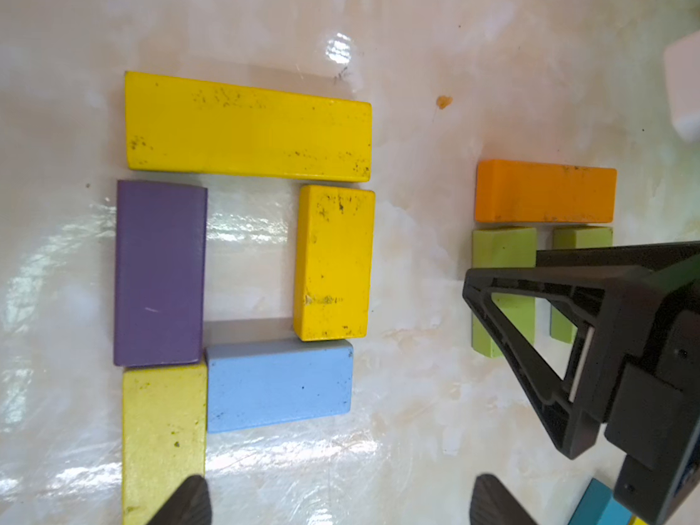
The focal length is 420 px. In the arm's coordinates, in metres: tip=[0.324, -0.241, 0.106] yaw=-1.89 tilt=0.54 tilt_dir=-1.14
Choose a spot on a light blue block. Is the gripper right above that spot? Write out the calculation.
Light blue block: pixel (287, 379)
Spot straight below the gripper: (266, 373)
Offset right in the picture: about 0.008 m
Offset up in the picture: about -0.004 m
Picture right, in the arm's axes = (cos(yaw), sin(yaw)) = (cos(-1.89), sin(-1.89)) = (-0.314, -0.949)
Picture up, in the arm's axes = (-sin(yaw), cos(yaw)) = (0.949, -0.314)
Move = offset right * picture right + offset up * picture up = 0.008 * (-0.314, -0.949) + (-0.004) * (0.949, -0.314) = (-0.006, -0.006) m
Goal = tip + move = (0.324, -0.241) + (-0.006, -0.006) = (0.318, -0.247) m
Length of the move = sqrt((-0.006)^2 + (-0.006)^2) = 0.008 m
Lined up (within 0.02 m)? 0.008 < 0.02, so yes
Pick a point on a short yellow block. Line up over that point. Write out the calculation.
Short yellow block: pixel (333, 270)
Spot straight below the gripper: (266, 373)
Offset right in the picture: about 0.028 m
Offset up in the picture: about 0.037 m
Picture right, in the arm's axes = (cos(yaw), sin(yaw)) = (cos(-1.89), sin(-1.89)) = (-0.314, -0.949)
Picture up, in the arm's axes = (-sin(yaw), cos(yaw)) = (0.949, -0.314)
Move = offset right * picture right + offset up * picture up = 0.028 * (-0.314, -0.949) + 0.037 * (0.949, -0.314) = (0.026, -0.038) m
Goal = tip + move = (0.324, -0.241) + (0.026, -0.038) = (0.350, -0.279) m
Length of the move = sqrt(0.026^2 + (-0.038)^2) = 0.046 m
Lined up before moving (within 0.02 m)? 0.046 >= 0.02, so no
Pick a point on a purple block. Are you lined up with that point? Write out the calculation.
Purple block: pixel (161, 210)
Spot straight below the gripper: (266, 373)
Offset right in the picture: about -0.036 m
Offset up in the picture: about 0.060 m
Picture right, in the arm's axes = (cos(yaw), sin(yaw)) = (cos(-1.89), sin(-1.89)) = (-0.314, -0.949)
Picture up, in the arm's axes = (-sin(yaw), cos(yaw)) = (0.949, -0.314)
Move = offset right * picture right + offset up * picture up = -0.036 * (-0.314, -0.949) + 0.060 * (0.949, -0.314) = (0.068, 0.015) m
Goal = tip + move = (0.324, -0.241) + (0.068, 0.015) = (0.392, -0.226) m
Length of the move = sqrt(0.068^2 + 0.015^2) = 0.070 m
Lined up (within 0.02 m)? 0.070 >= 0.02, so no
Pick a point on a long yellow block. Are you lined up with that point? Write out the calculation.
Long yellow block: pixel (199, 126)
Spot straight below the gripper: (266, 373)
Offset right in the picture: about -0.023 m
Offset up in the picture: about 0.087 m
Picture right, in the arm's axes = (cos(yaw), sin(yaw)) = (cos(-1.89), sin(-1.89)) = (-0.314, -0.949)
Picture up, in the arm's axes = (-sin(yaw), cos(yaw)) = (0.949, -0.314)
Move = offset right * picture right + offset up * picture up = -0.023 * (-0.314, -0.949) + 0.087 * (0.949, -0.314) = (0.090, -0.005) m
Goal = tip + move = (0.324, -0.241) + (0.090, -0.005) = (0.414, -0.246) m
Length of the move = sqrt(0.090^2 + (-0.005)^2) = 0.090 m
Lined up (within 0.02 m)? 0.090 >= 0.02, so no
